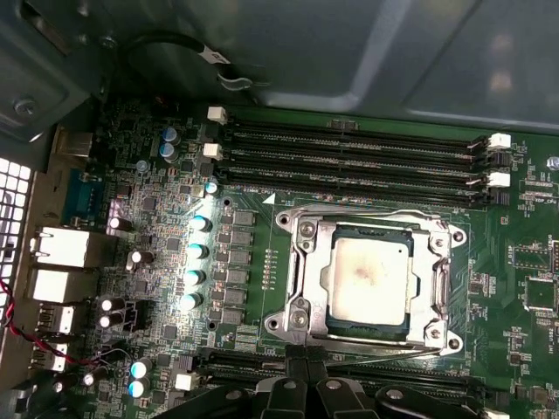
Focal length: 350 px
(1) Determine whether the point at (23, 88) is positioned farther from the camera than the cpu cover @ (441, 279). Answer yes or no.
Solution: No.
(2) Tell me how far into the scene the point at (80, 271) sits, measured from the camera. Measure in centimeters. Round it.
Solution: 17
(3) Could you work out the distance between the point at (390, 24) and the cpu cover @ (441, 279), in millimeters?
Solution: 123
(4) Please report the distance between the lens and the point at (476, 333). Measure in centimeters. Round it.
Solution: 18
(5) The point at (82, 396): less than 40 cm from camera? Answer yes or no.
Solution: Yes.
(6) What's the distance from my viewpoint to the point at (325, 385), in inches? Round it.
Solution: 4
